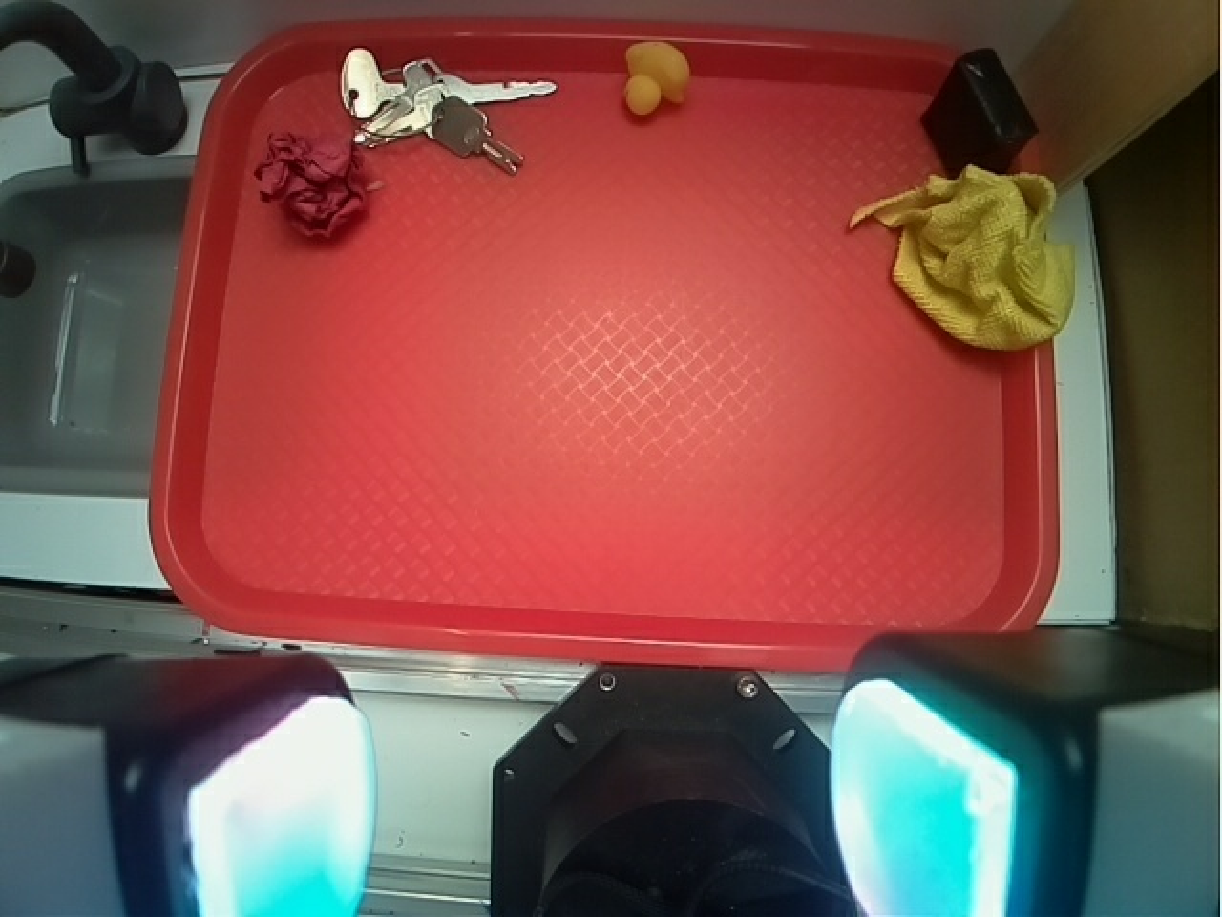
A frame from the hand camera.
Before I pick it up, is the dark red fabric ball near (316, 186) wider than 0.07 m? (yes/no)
no
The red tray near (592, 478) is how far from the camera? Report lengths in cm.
29.6 cm
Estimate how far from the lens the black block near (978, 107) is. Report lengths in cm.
26.9 cm
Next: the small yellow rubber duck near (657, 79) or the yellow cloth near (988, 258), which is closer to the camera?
the yellow cloth
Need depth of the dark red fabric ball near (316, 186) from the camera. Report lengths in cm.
29.6 cm
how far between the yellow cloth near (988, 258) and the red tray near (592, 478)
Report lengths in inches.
7.7 in
